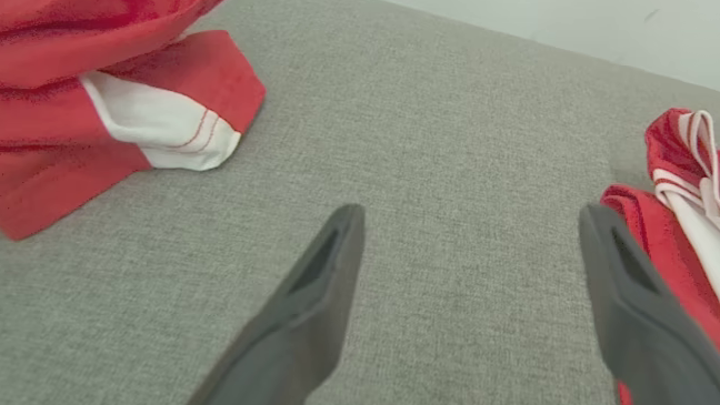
(1) I need the actual distance from point (180, 201) to point (5, 165), not the on-screen one. (in inches) Round it. Just the number.
Solution: 2
(2) how far away is point (5, 165) from the camera in this shot
(in inches) Round it. Just the number.
Solution: 8
(3) What's the distance from my viewpoint to point (527, 92), in inches? Round it. Just the number.
Solution: 12
(4) Is point (207, 232) nearer than 3.8 inches to the camera or not? Write 1 for yes and 0 for no.
Solution: 0
(5) From point (552, 120), how far is point (141, 94), in inches? Round it. Just the number.
Solution: 8
